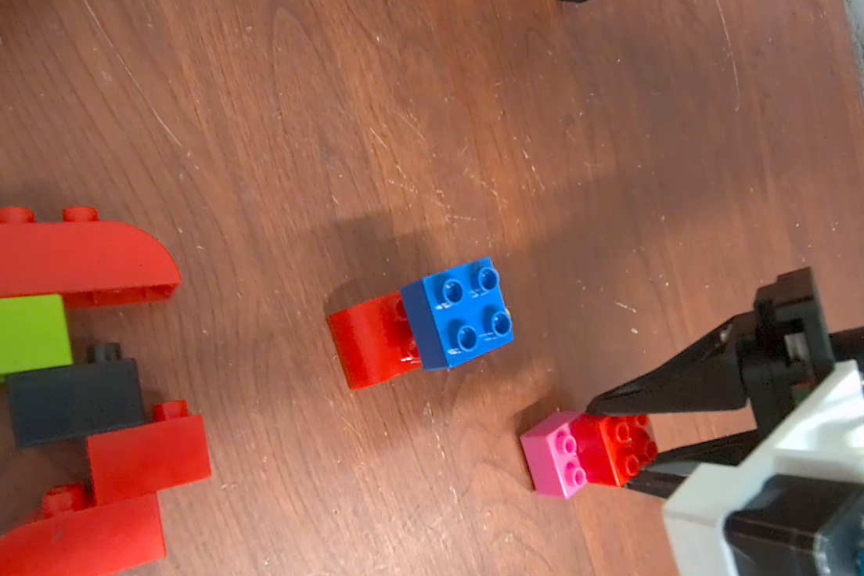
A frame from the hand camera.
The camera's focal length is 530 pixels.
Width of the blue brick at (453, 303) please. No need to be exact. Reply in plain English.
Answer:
About 4 centimetres across.
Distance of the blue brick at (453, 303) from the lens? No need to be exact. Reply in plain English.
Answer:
Close to 18 centimetres.
